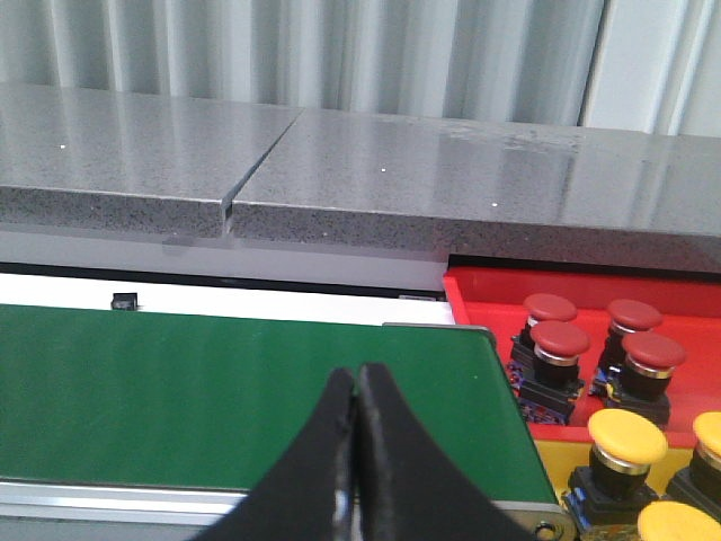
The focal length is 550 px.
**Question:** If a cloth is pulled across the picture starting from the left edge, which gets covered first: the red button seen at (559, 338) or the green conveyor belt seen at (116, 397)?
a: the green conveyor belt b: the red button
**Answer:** a

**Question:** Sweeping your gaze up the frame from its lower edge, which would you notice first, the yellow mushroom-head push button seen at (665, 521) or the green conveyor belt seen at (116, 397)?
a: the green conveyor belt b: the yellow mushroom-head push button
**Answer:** b

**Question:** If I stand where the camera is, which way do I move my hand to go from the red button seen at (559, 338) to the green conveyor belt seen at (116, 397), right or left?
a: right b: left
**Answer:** b

